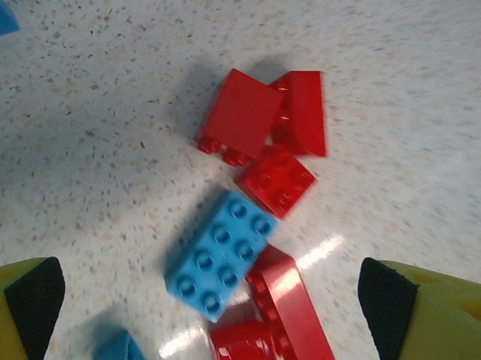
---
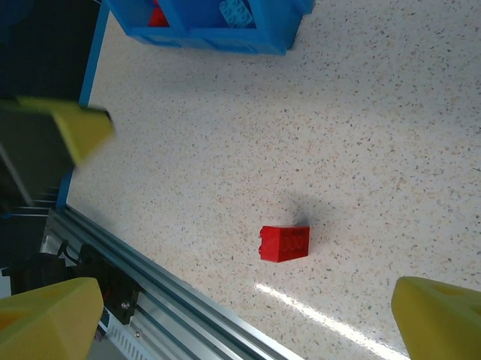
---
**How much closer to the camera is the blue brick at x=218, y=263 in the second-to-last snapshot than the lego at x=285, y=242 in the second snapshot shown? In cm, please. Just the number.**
10.0

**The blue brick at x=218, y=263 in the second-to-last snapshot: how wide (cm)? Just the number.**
3.5

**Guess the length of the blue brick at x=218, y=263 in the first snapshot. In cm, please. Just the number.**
6.2

